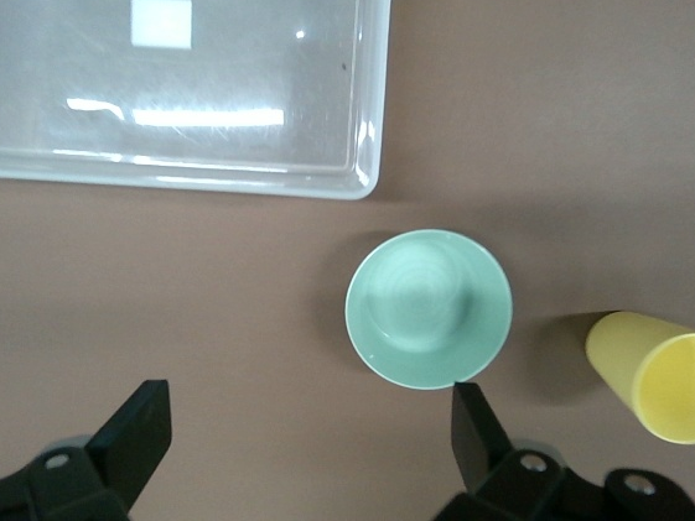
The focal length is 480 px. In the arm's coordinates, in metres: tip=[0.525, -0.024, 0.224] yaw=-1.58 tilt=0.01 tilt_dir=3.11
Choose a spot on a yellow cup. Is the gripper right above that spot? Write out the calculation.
Yellow cup: at (672, 371)
Where the gripper would land: (328, 279)
Gap right in the picture ~ 0.259 m
Gap up in the picture ~ -0.068 m
Picture right, in the arm's axes = (cos(yaw), sin(yaw)) = (cos(-1.58), sin(-1.58)) = (-0.009, -1.000)
Picture up, in the arm's axes = (-sin(yaw), cos(yaw)) = (1.000, -0.009)
Move = gap right * picture right + gap up * picture up = 0.259 * (-0.009, -1.000) + (-0.068) * (1.000, -0.009) = (-0.070, -0.258) m
Target = tip + move = (0.525, -0.024) + (-0.070, -0.258) = (0.455, -0.282) m
Distance to move = sqrt((-0.070)**2 + (-0.258)**2) = 0.267 m
Lined up (within 0.02 m)? 0.267 >= 0.02, so no
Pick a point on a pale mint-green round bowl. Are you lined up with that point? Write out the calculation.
Pale mint-green round bowl: at (429, 303)
Where the gripper would land: (328, 279)
Gap right in the picture ~ 0.081 m
Gap up in the picture ~ -0.020 m
Picture right, in the arm's axes = (cos(yaw), sin(yaw)) = (cos(-1.58), sin(-1.58)) = (-0.009, -1.000)
Picture up, in the arm's axes = (-sin(yaw), cos(yaw)) = (1.000, -0.009)
Move = gap right * picture right + gap up * picture up = 0.081 * (-0.009, -1.000) + (-0.020) * (1.000, -0.009) = (-0.021, -0.081) m
Target = tip + move = (0.525, -0.024) + (-0.021, -0.081) = (0.504, -0.105) m
Distance to move = sqrt((-0.021)**2 + (-0.081)**2) = 0.084 m
Lined up (within 0.02 m)? 0.084 >= 0.02, so no
